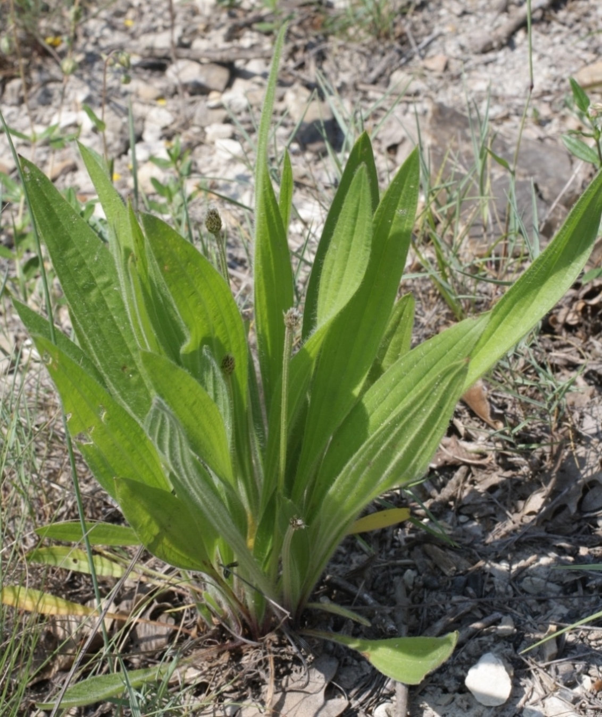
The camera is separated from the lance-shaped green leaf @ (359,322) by 21.5in.
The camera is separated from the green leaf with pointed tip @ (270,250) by 21.2in.
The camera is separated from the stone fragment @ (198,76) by 40.8in.
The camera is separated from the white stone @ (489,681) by 21.6in.
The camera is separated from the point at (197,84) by 40.7in.
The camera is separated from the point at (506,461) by 25.9in.
